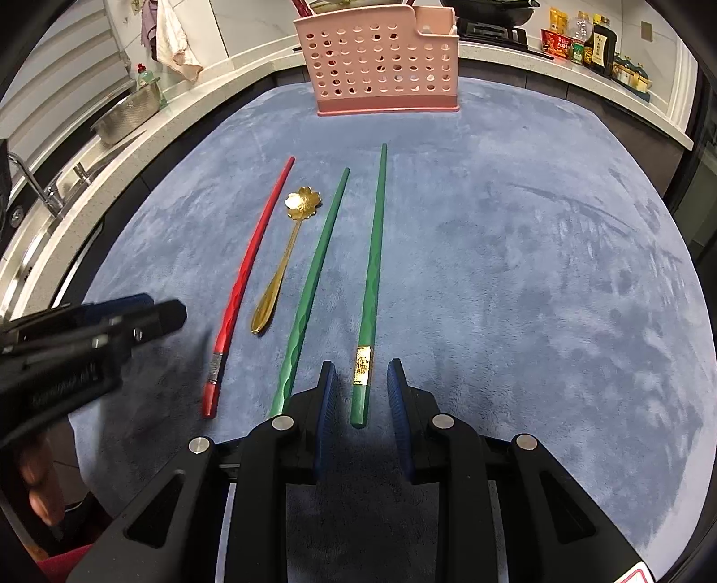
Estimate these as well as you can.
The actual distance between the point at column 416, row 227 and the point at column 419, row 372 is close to 0.097 m.
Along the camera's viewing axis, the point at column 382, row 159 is 0.226 m out.
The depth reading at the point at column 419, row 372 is 0.132 m.
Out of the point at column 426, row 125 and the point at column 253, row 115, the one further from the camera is the point at column 253, row 115.
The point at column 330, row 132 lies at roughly 0.273 m from the camera.
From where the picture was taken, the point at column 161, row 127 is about 0.324 m away.
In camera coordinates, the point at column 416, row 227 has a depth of 0.179 m.
